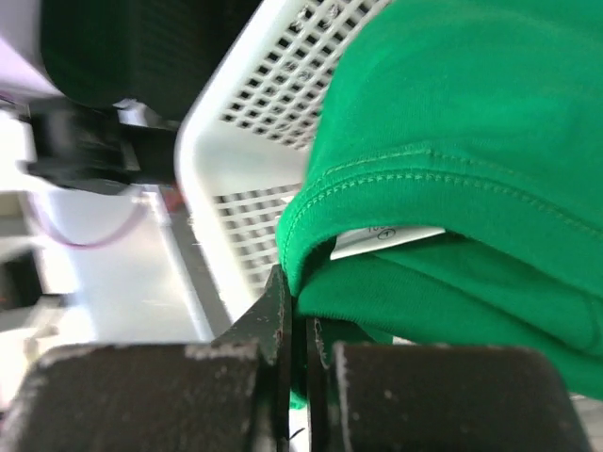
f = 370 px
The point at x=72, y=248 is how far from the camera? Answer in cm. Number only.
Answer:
71.2
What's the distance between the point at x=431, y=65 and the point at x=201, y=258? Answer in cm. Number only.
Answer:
36.4
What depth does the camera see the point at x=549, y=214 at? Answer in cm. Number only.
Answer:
9.9
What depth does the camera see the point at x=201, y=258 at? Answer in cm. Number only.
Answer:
44.6
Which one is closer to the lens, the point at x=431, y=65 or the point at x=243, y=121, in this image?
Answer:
point at x=431, y=65
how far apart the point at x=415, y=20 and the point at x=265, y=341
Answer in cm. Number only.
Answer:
15.6
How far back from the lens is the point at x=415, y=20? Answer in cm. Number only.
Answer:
16.3
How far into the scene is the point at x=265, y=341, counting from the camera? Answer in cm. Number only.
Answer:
7.7
